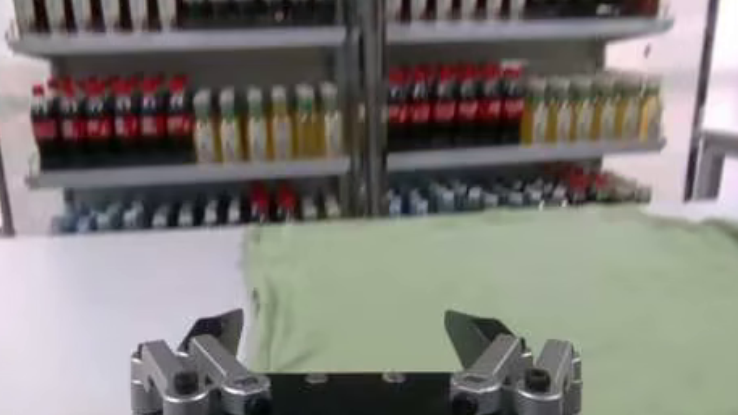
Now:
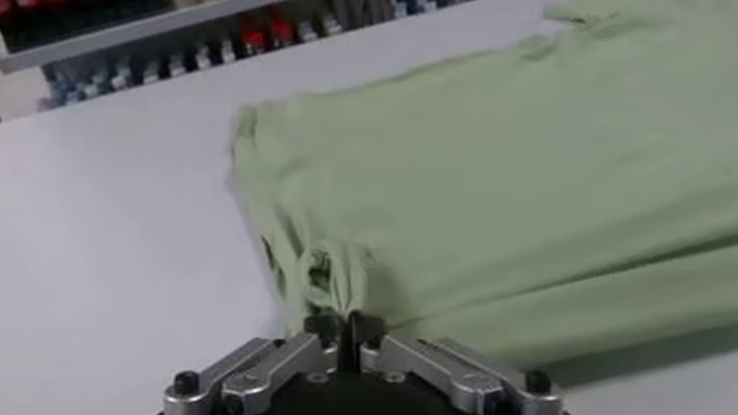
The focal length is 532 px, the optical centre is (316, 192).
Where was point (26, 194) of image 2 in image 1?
[30, 302]
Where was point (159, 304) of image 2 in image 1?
out of view
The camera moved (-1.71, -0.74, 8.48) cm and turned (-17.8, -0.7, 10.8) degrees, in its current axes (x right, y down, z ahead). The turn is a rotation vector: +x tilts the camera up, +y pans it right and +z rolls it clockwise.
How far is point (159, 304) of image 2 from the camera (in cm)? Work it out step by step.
Same point in image 1: out of view, so can't triangulate
Depth ~ 30.1 cm
